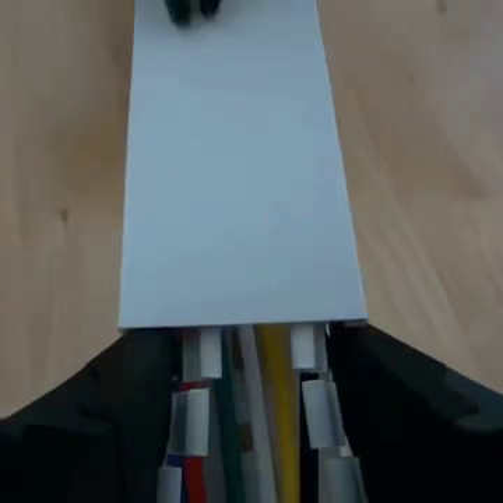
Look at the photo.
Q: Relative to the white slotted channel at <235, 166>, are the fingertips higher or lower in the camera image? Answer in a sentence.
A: In the camera image, the fingertips appear lower than the white slotted channel at <235, 166>.
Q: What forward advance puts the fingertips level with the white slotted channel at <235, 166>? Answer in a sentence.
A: The fingertips would come level with the white slotted channel at <235, 166> after a forward move of 0.012 meters.
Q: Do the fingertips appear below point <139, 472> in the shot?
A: No.
